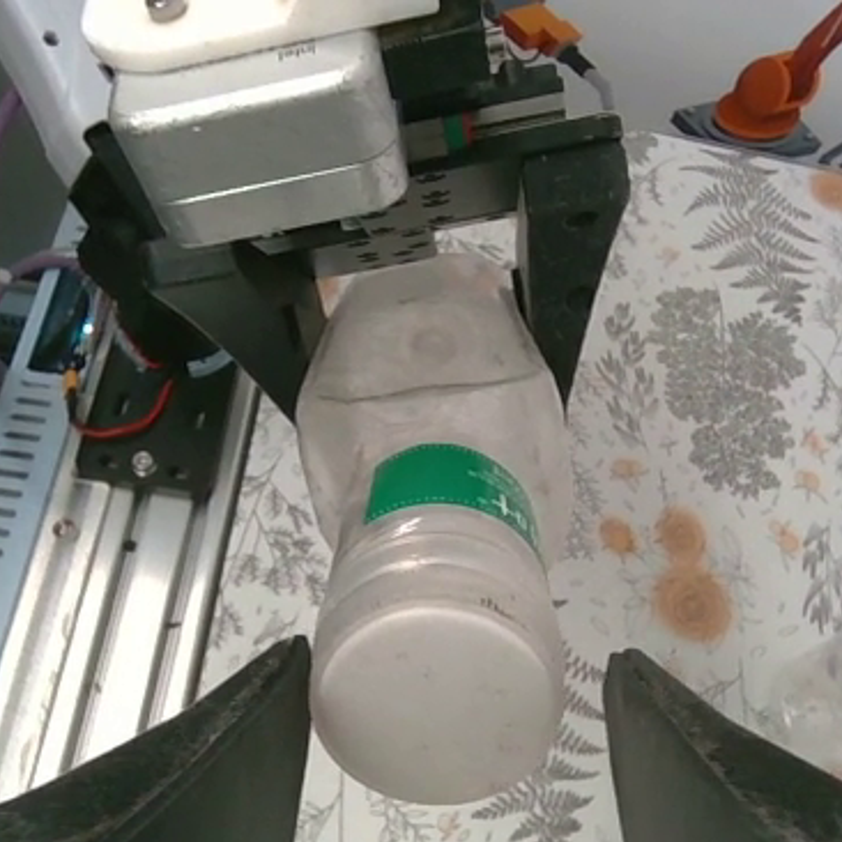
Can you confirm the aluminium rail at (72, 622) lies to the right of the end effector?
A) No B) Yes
A) No
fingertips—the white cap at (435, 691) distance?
1.5 cm.
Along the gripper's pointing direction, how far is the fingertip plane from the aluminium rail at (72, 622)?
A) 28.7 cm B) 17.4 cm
B) 17.4 cm
